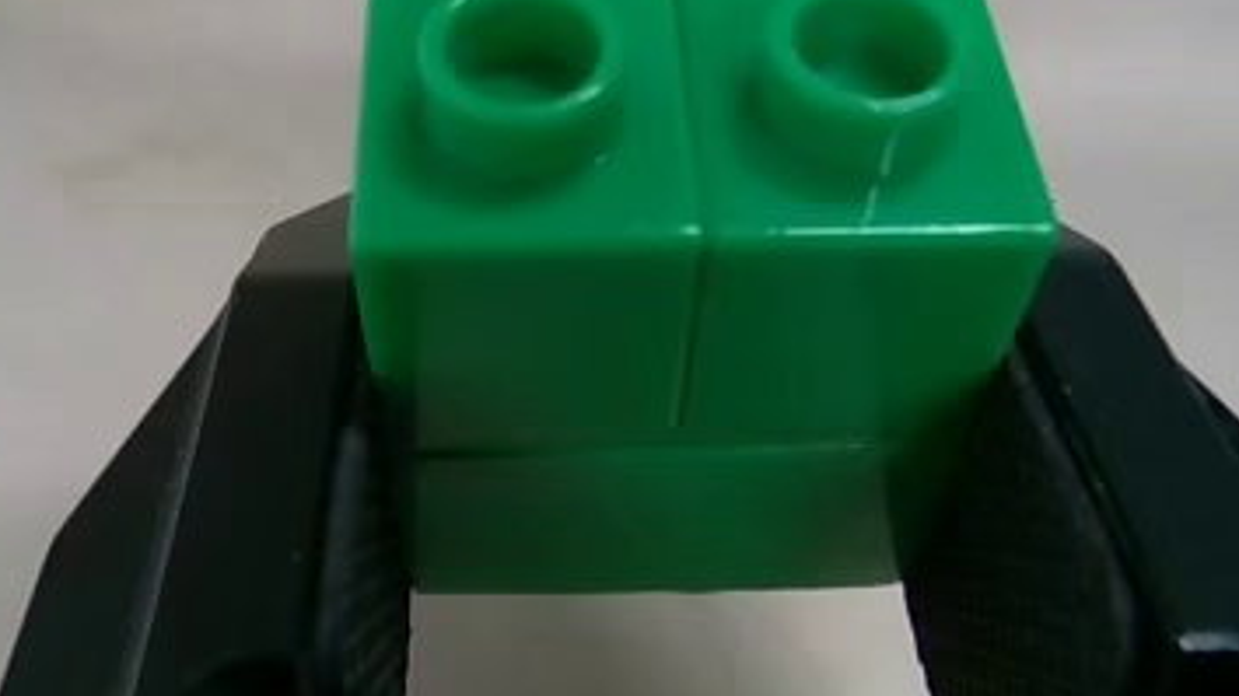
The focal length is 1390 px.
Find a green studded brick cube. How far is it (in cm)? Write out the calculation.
Position in the image: (523, 232)
Edge pixels: (362, 114), (684, 106)
Apparent size = √((684 - 362)² + (114 - 106)²) = 322 px
Physical size ≈ 1.6 cm
Depth = focal length · physical size / apparent size = 1390 · 1.6 / 322 = 6.9 cm
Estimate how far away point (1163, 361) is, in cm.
6.8
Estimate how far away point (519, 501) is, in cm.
7.7
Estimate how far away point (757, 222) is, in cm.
6.4
